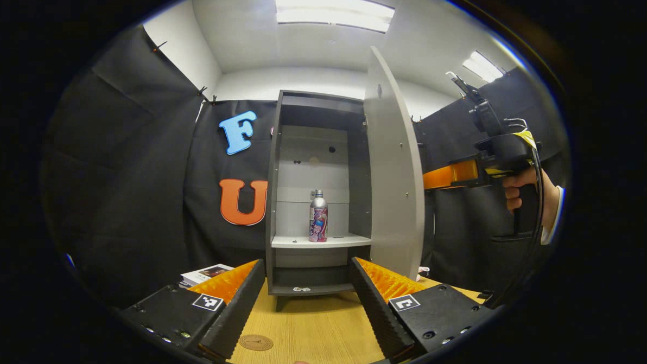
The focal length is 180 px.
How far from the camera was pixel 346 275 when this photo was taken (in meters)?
0.618

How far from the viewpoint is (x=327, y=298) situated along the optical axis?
1.942 feet

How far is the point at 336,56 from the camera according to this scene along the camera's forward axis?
1.589m

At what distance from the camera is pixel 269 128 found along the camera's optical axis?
107.4cm

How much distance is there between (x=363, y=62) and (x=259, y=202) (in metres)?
2.171

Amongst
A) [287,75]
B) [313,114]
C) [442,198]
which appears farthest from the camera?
[287,75]

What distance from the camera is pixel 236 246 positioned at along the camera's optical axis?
809 millimetres

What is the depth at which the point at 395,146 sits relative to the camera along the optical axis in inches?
16.06

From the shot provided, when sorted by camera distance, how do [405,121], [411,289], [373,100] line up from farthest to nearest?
[373,100], [405,121], [411,289]

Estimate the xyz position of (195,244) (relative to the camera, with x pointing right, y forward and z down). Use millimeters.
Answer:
(-753, 758, 422)

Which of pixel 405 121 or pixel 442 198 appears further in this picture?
pixel 442 198

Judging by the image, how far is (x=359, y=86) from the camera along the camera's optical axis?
1.764m

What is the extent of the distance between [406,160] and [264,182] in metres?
0.783

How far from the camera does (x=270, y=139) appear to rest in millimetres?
1053

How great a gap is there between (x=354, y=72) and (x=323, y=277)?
93.41 inches

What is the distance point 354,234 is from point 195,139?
111.5cm

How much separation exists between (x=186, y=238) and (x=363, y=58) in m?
2.614

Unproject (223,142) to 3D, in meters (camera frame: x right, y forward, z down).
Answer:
(-0.636, 0.954, -0.288)

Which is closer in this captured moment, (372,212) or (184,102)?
(372,212)

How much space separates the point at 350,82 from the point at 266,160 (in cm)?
159.8

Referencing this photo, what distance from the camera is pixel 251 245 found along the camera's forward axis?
82.0 centimetres

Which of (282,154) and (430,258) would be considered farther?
(430,258)

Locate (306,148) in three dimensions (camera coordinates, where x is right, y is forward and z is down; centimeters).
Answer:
(-8.1, 85.0, -18.8)
